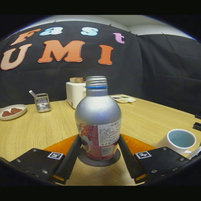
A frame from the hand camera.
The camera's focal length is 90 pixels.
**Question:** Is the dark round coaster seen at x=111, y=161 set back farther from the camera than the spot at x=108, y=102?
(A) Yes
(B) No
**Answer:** (A)

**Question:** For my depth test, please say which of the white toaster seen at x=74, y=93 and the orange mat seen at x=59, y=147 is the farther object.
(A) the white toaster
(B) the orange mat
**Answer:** (A)

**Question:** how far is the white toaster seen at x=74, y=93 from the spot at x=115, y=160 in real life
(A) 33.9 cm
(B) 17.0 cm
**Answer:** (A)

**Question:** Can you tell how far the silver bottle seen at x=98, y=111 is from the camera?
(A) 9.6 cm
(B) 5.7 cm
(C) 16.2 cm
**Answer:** (A)

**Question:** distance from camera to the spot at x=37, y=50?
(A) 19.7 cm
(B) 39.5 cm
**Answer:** (B)

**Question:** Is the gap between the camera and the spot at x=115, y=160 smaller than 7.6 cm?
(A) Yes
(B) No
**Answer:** (B)

